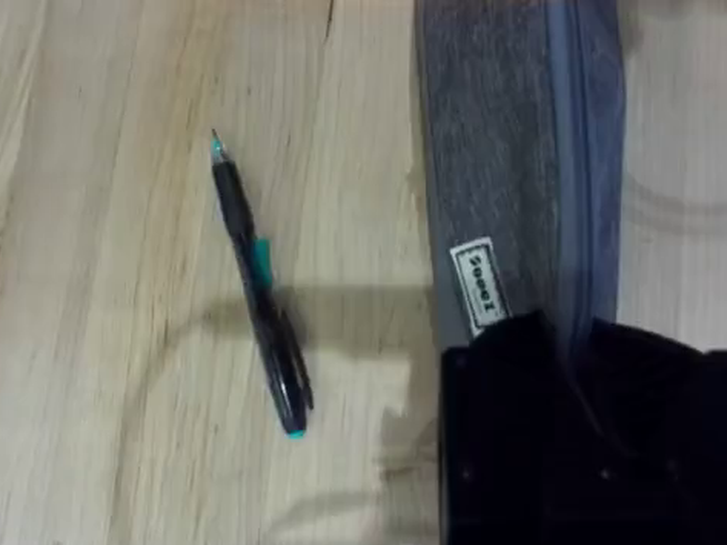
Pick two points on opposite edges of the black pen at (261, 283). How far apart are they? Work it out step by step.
Real size ≈ 13.7 cm
Edges: (226, 151), (302, 433)
Size in the image = √((302 - 226)² + (433 - 151)²) = 292 px
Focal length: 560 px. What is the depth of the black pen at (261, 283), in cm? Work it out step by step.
Depth = focal length · real size / size in the image = 560 · 13.7 / 292 = 26.3 cm
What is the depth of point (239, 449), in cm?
25.2
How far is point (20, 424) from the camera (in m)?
0.251
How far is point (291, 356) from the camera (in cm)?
25.2
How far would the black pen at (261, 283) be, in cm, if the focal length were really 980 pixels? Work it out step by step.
Depth = focal length · real size / size in the image = 980 · 13.7 / 292 = 46.0 cm
